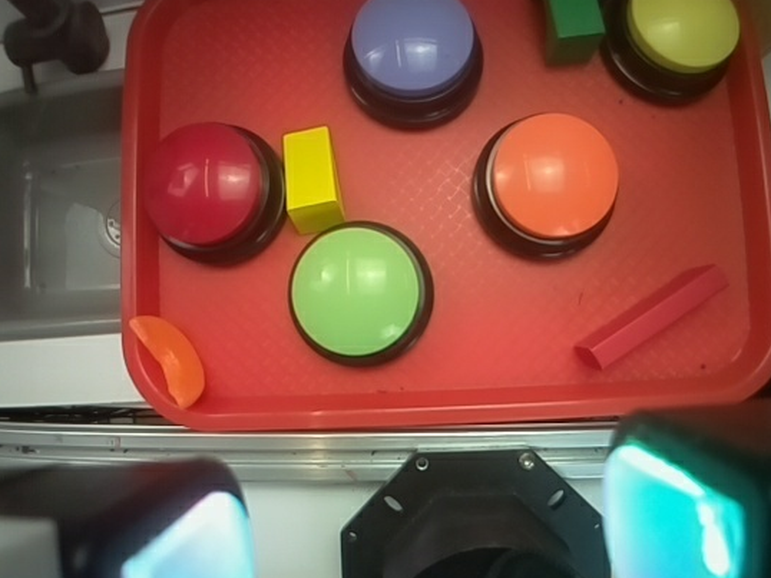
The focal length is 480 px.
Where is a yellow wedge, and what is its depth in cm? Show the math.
Location: (313, 178)
Edges: (285, 186), (336, 177)
Span in the image = sqrt((336 - 285)^2 + (186 - 177)^2) = 52 px
Actual span: about 3.1 cm
Depth = focal length * actual span / span in the image = 480 * 3.1 / 52 = 28.6 cm
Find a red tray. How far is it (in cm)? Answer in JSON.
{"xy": [469, 376], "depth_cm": 29.3}
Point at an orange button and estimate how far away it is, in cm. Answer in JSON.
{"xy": [548, 181], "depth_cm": 26.1}
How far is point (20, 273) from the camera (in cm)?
30.2
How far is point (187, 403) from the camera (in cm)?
28.1
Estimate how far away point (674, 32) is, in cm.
27.0
